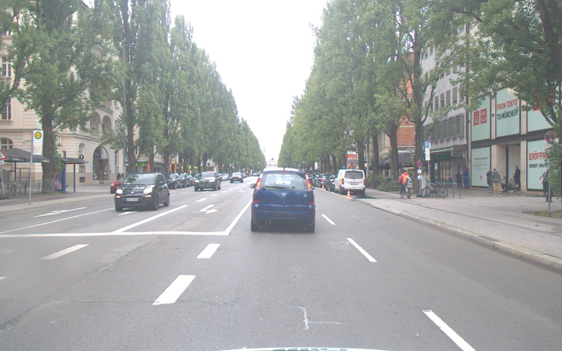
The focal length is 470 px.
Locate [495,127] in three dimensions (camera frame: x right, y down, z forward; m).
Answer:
(16.61, -3.41, 37.37)

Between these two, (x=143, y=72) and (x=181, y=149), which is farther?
(x=181, y=149)

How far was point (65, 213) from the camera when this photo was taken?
1936 cm

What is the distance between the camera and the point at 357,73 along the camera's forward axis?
44.8 meters

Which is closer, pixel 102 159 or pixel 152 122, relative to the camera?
pixel 152 122

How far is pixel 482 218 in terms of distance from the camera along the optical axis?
643 inches

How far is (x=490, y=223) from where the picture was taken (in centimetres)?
1455

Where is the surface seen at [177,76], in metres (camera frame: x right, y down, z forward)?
(-15.93, -13.49, 69.84)

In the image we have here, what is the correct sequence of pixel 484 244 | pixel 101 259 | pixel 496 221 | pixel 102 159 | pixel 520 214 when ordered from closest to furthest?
pixel 101 259 < pixel 484 244 < pixel 496 221 < pixel 520 214 < pixel 102 159

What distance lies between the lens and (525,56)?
55.5 feet

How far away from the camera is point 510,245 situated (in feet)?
32.8

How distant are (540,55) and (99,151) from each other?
46.4 meters

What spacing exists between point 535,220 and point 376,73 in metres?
28.3

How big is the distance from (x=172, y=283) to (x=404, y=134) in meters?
63.4

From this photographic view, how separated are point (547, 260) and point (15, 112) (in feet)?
162

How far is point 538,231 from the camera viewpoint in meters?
12.4

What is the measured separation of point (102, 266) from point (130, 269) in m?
0.58

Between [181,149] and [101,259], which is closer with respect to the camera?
[101,259]

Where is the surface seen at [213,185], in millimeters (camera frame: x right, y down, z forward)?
(-6259, 1028, 40858)

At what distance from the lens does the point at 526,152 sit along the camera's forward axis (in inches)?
1290

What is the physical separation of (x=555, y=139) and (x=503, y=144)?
2130 cm

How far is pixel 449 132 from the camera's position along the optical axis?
4626 centimetres

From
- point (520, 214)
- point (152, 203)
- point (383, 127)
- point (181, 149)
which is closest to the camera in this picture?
point (520, 214)
